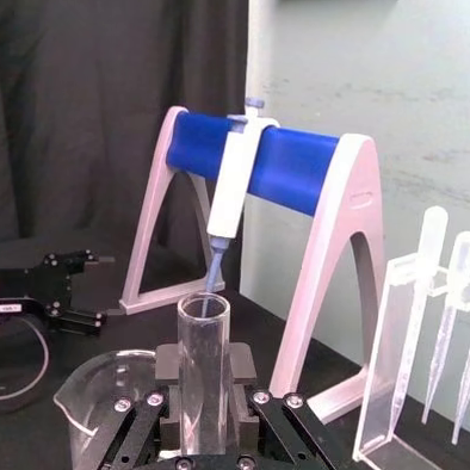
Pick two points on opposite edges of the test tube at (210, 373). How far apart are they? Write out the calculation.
True span ≈ 1.5 cm
Edge pixels: (179, 373), (229, 373)
Span in pixels = 229 − 179 = 50 px
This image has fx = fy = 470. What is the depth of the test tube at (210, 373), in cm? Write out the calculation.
Distance = focal length × true span / span in pixels = 470 × 1.5 / 50 = 14.1 cm
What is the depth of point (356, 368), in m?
0.545
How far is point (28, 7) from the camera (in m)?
0.806
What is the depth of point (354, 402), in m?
0.472
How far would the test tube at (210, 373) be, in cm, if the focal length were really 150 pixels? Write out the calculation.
Distance = focal length × true span / span in pixels = 150 × 1.5 / 50 = 4.5 cm
